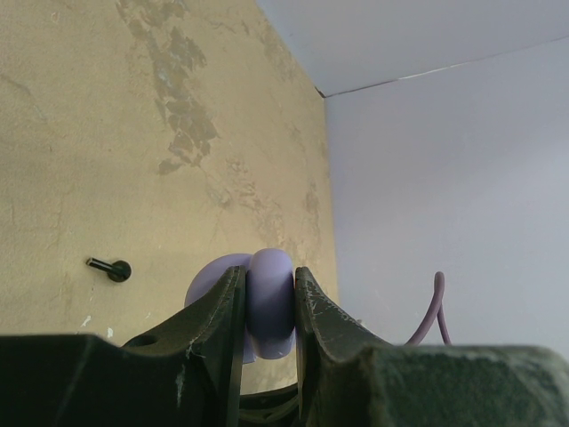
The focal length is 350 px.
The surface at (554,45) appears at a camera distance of 0.743 m.
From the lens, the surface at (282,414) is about 0.280 m away.
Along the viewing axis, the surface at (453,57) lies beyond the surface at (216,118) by 0.374 m.
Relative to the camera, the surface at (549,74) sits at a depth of 0.738 m.
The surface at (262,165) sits 0.516 m from the camera.
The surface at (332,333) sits 0.080 m from the camera.
